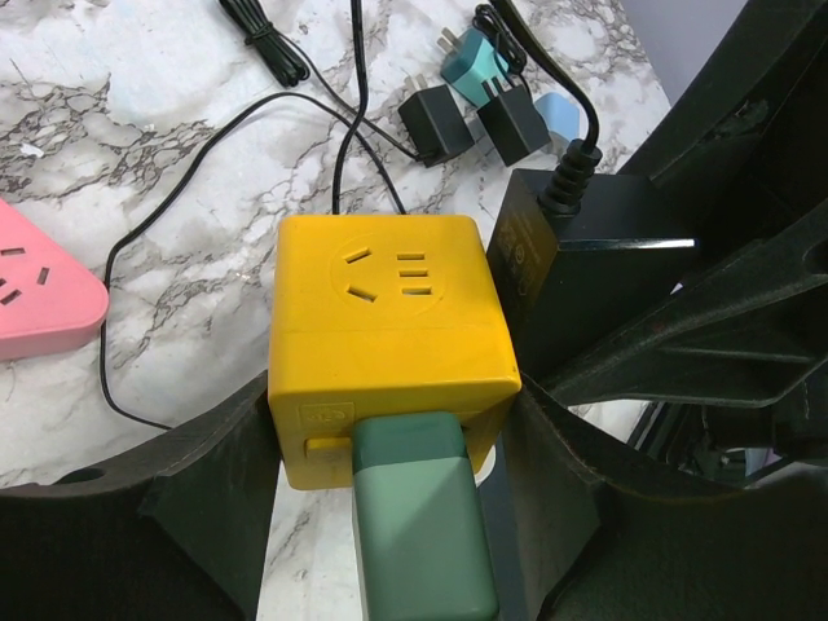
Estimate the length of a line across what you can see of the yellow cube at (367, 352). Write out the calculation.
Physical size ≈ 5.7 cm
Endpoints: (271, 352), (512, 352)
Size in pixels = 512 − 271 = 241 px
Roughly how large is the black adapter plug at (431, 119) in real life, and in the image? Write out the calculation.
Physical size ≈ 5.1 cm
Endpoints: (418, 91), (451, 158)
Size in pixels = √((451 − 418)² + (158 − 91)²) = 75 px
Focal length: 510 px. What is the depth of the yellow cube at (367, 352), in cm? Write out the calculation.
Depth = focal length × physical size ÷ size in pixels = 510 × 5.7 ÷ 241 = 12.1 cm
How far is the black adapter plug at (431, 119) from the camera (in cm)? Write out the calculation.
Depth = focal length × physical size ÷ size in pixels = 510 × 5.1 ÷ 75 = 34.7 cm
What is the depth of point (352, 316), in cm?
12.2
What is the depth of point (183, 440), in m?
0.092
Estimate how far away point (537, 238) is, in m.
0.124
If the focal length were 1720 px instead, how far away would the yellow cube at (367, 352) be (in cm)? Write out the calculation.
Depth = focal length × physical size ÷ size in pixels = 1720 × 5.7 ÷ 241 = 40.7 cm
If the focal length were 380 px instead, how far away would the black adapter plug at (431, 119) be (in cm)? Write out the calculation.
Depth = focal length × physical size ÷ size in pixels = 380 × 5.1 ÷ 75 = 25.8 cm
